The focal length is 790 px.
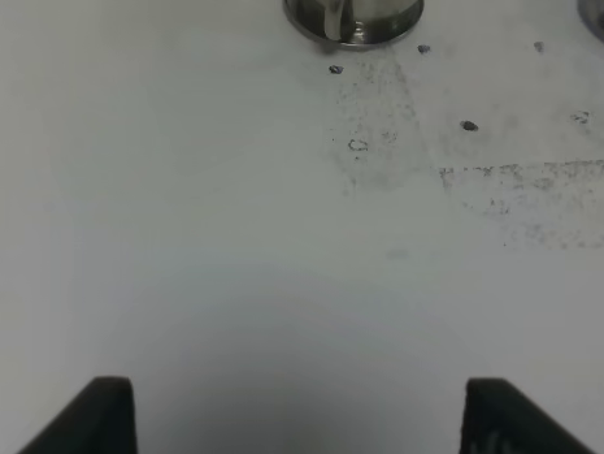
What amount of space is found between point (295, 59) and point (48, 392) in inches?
10.00

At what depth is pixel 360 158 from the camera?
1.512ft

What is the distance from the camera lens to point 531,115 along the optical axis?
1.595 ft

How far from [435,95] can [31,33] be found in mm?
260

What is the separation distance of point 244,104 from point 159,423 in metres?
0.202

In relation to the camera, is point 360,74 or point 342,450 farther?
point 360,74

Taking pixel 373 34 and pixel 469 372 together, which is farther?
pixel 373 34

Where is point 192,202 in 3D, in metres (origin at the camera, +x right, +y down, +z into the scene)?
(-0.061, -0.014, 0.437)

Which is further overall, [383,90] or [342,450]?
[383,90]

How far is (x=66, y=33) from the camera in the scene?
50.4 cm

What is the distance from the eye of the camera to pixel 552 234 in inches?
17.22

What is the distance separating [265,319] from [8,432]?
5.15 inches

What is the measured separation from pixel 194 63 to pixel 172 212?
0.115 metres

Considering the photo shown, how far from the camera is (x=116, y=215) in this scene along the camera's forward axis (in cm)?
43.0

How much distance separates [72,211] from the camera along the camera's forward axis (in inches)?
16.92

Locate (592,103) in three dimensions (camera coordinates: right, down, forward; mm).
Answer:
(179, -76, 494)

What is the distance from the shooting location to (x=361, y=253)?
42.5cm

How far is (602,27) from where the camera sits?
20.79 inches

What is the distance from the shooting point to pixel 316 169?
1.491 ft

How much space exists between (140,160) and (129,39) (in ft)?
0.327

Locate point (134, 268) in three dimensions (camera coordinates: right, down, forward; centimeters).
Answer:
(-8.8, 2.2, 41.2)
